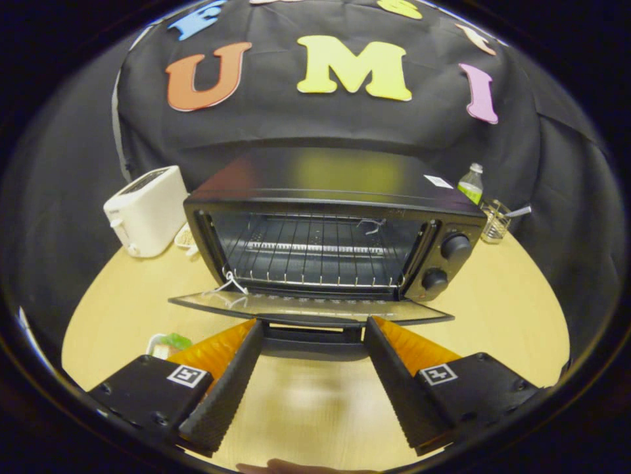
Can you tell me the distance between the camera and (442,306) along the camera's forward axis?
0.30 metres

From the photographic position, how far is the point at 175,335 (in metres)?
0.21

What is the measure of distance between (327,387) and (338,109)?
0.69 meters

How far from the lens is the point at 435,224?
0.20 meters

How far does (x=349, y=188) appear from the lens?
8.20 inches

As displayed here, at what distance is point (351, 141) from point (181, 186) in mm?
478

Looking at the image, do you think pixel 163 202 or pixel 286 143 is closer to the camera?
pixel 163 202

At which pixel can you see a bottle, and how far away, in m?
(470, 183), 0.365 m

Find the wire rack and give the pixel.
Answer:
(315, 253)

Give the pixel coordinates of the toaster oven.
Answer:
(335, 230)

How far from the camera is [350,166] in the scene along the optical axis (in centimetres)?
26.9

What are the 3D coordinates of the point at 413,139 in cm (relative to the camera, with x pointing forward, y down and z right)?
(54.2, -34.2, 29.4)

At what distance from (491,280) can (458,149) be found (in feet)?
1.64

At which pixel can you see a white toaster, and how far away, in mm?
(147, 210), 333 mm

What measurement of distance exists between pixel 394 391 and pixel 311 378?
7.08 inches

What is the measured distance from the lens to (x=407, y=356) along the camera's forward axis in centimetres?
8.7

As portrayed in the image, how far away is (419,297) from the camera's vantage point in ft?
0.90

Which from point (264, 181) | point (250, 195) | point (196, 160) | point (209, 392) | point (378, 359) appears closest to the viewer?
point (209, 392)

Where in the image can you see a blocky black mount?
[150, 392]

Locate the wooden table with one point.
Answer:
(499,309)

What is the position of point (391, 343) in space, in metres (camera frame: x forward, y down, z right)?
(0.103, 0.069, 0.043)

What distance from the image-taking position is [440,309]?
297 mm

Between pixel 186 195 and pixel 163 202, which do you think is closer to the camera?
pixel 163 202
